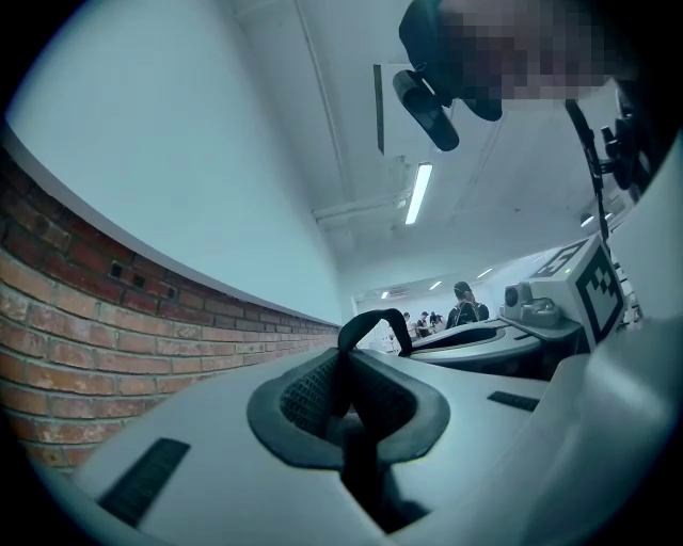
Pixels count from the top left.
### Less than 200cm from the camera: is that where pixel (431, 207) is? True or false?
false

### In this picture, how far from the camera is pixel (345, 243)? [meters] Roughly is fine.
3.26m or so.

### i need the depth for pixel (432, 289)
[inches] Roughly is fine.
Close to 171in.

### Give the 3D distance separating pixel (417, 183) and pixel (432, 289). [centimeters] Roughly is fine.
Approximately 351cm.

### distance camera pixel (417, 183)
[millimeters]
Its depth is about 1775mm.

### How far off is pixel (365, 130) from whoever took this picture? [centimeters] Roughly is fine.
I'd say 146cm.

